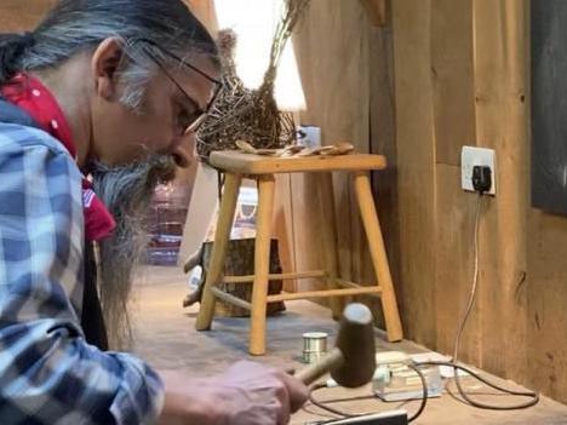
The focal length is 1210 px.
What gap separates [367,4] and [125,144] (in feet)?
6.91

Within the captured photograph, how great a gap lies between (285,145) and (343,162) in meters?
0.37

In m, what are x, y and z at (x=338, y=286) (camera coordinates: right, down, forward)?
(0.17, 0.22, 3.63)

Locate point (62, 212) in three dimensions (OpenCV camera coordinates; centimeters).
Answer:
(-19, 0, 106)

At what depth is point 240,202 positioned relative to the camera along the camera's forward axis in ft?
13.8

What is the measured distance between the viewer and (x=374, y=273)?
3488mm

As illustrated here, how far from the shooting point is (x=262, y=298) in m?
3.18

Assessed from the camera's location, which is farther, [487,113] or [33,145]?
[487,113]

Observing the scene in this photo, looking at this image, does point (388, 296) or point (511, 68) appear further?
point (388, 296)

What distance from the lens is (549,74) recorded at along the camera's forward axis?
8.29ft

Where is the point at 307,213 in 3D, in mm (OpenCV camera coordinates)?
(77, 4, 3929)

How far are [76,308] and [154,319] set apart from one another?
264cm

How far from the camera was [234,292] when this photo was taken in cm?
363

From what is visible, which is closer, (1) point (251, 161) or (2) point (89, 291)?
(2) point (89, 291)

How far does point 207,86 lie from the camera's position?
53.1 inches

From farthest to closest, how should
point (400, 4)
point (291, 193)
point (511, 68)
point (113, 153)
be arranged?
point (291, 193) → point (400, 4) → point (511, 68) → point (113, 153)

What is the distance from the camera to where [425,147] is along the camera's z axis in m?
3.14

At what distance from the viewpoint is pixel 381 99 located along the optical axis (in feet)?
11.1

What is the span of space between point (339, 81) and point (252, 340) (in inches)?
36.5

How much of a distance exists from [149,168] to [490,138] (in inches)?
60.5

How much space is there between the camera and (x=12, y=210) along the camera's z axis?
1030 mm

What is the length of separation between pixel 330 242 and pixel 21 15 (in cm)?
115

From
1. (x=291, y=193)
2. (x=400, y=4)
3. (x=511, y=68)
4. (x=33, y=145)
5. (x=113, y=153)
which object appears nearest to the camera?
(x=33, y=145)
